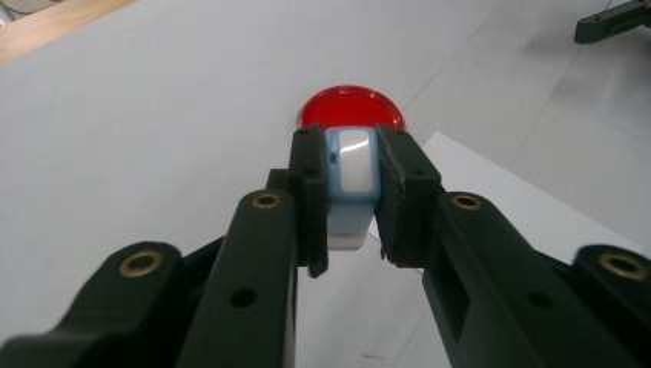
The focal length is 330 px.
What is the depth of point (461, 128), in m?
0.264
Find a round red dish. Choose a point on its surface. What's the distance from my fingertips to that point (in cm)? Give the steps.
Where the fingertips would meet: pixel (340, 169), depth ≈ 10.8 cm
Round red dish: pixel (346, 105), depth ≈ 25.4 cm
Ahead = object depth - fingertip depth = 25.4 - 10.8 = 14.6 cm
Right of the fingertips ≈ 1.1 cm
Down from the fingertips ≈ -5.6 cm
Distance = sqrt(ahead^2 + right^2 + down^2) = sqrt(14.6^2 + 1.1^2 + (-5.6)^2) = 15.7 cm
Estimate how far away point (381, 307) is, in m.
0.187
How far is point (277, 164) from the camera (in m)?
0.238
